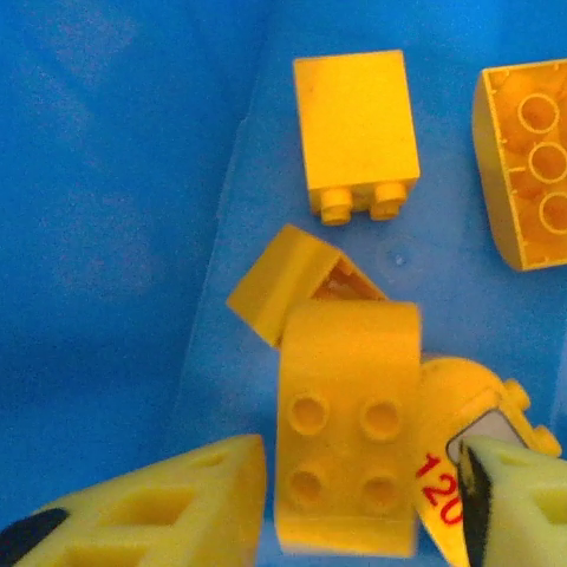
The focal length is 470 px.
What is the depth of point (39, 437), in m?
0.084
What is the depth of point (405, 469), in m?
0.085
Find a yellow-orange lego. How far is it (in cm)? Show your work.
Position in the image: (350, 353)
Edge pixels: (278, 425), (415, 429)
Size in pixels = sqrt((415 - 278)^2 + (429 - 425)^2) = 137 px
Real size: about 2.5 cm
Distance from the camera = focal length * real size / size in pixels = 470 * 2.5 / 137 = 8.6 cm
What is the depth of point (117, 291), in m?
0.102
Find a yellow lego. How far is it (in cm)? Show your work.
Position in the image: (533, 126)
Edge pixels: (521, 65), (561, 263)
Size in pixels = sqrt((561 - 521)^2 + (263 - 65)^2) = 202 px
Real size: about 6.3 cm
Distance from the camera = focal length * real size / size in pixels = 470 * 6.3 / 202 = 14.7 cm
